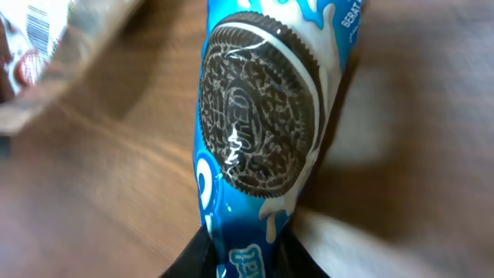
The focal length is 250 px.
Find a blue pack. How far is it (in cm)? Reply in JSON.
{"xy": [279, 43], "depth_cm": 6.0}
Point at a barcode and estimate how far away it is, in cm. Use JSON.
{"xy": [38, 19], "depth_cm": 9.9}
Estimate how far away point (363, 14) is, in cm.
8.4
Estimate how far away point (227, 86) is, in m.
0.063
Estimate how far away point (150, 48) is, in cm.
13.7
